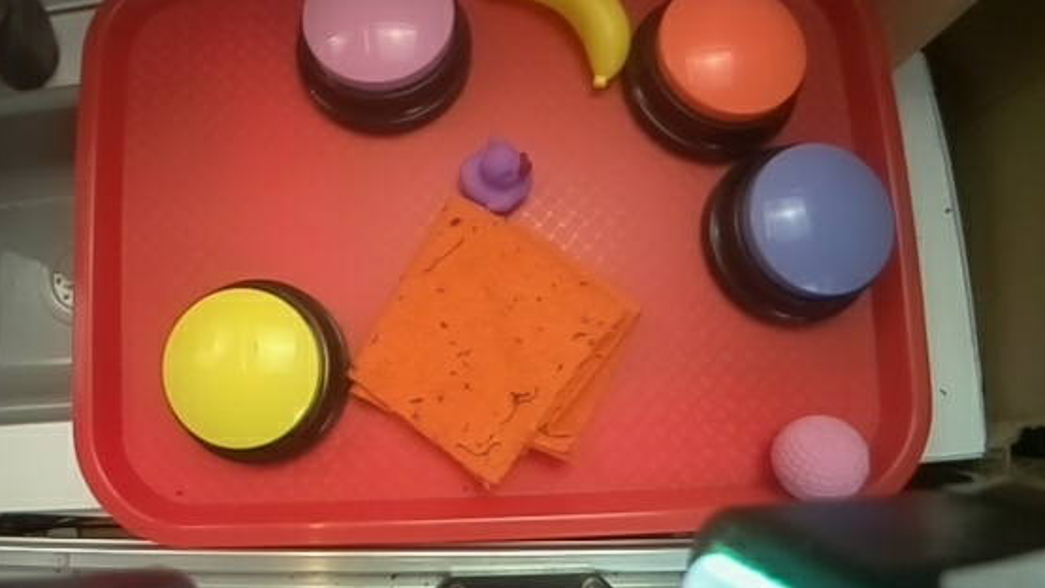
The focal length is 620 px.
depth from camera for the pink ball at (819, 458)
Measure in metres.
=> 0.275
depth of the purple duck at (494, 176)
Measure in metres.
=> 0.282
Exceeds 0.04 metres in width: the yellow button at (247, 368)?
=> yes
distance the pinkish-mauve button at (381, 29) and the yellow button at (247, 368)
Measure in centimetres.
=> 16.4
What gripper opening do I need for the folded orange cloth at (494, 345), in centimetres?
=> 10.4
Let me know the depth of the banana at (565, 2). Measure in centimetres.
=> 29.6
